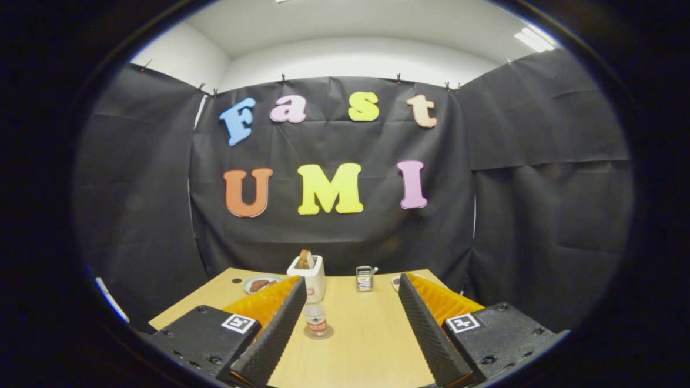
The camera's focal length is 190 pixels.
- Less than 20 centimeters from the camera: is that where the wooden table located at (371, 343) is? Answer yes or no. Don't guess: give 'unknown' if it isn't shown.
- No
